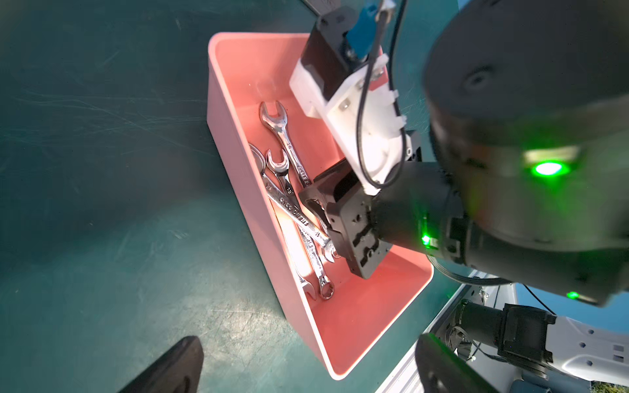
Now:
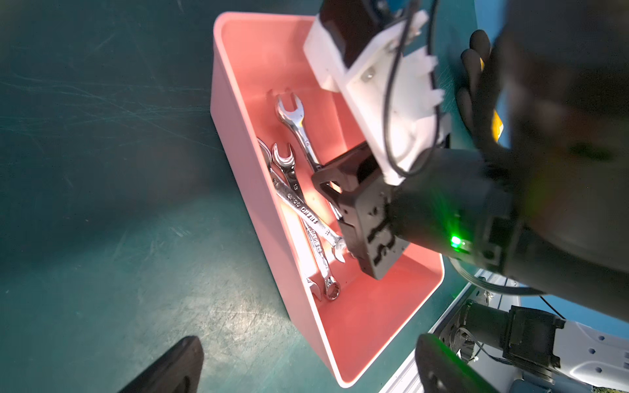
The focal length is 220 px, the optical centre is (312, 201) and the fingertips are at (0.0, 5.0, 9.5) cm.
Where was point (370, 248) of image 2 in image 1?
[356, 251]
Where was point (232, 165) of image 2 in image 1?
[228, 171]
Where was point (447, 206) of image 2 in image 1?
[417, 210]
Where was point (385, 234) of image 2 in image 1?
[369, 238]
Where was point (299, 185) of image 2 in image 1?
[293, 188]
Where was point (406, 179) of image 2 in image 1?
[382, 190]
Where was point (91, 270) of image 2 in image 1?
[94, 270]
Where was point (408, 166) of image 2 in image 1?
[383, 179]
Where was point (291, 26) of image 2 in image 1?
[280, 43]
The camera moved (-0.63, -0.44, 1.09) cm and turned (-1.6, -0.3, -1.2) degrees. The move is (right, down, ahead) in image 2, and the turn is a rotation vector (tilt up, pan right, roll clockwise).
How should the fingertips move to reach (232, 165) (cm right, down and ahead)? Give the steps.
In image 1: (228, 171)
Lens distortion: small
Without the rotation = (228, 171) rotated by (1.6, 0.3, 1.2) degrees = (230, 163)
Shift in x = 230 - 232 = -2 px, too small to triangulate
Depth by eye ~ 18.2 cm
Right of the camera ~ -6.6 cm
Down from the camera ~ -2.8 cm
Offset = (right, down, depth) - fingertips = (-6.6, -2.8, 18.2) - (0.0, 5.0, 9.5) = (-6.6, -7.8, 8.7) cm
Between the fingers? no
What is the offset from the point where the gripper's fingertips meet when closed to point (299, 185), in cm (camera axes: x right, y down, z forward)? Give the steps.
In image 1: (293, 188)
Lens distortion: small
Without the rotation = (293, 188) rotated by (1.6, 0.3, 1.2) degrees = (294, 181)
Shift in x = 294 - 299 = -5 px, too small to triangulate
Depth by eye ~ 22.6 cm
Right of the camera ~ -1.2 cm
Down from the camera ~ -1.5 cm
Offset = (right, down, depth) - fingertips = (-1.2, -1.5, 22.6) - (0.0, 5.0, 9.5) = (-1.2, -6.5, 13.1) cm
Between the fingers? no
